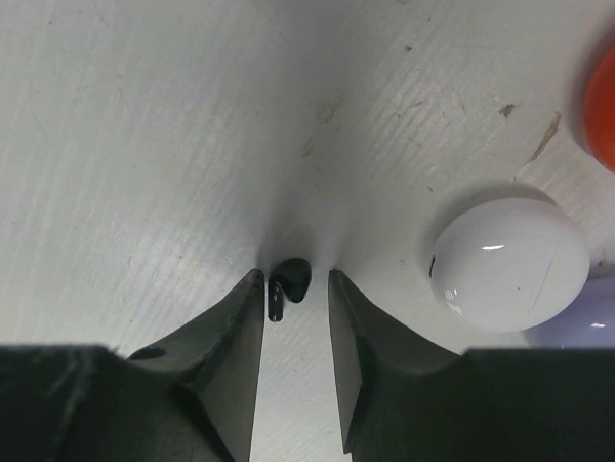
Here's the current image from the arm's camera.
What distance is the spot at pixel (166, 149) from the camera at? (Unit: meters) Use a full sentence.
The camera's distance to the spot at pixel (166, 149) comes out to 0.127m.
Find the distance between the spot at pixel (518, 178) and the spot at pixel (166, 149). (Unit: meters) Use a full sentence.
Measured in 3D, the distance from the spot at pixel (518, 178) to the spot at pixel (166, 149) is 0.114m.
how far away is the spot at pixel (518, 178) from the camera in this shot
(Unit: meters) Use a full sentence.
Looking through the camera, the spot at pixel (518, 178) is about 0.130m away.
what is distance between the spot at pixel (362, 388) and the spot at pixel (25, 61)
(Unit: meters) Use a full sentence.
The segment joining the spot at pixel (362, 388) and the spot at pixel (25, 61) has a length of 0.128m.
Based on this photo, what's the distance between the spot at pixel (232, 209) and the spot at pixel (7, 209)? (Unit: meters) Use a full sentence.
Between the spot at pixel (232, 209) and the spot at pixel (7, 209), the distance is 0.081m.
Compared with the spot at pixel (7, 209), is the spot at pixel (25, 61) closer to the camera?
yes
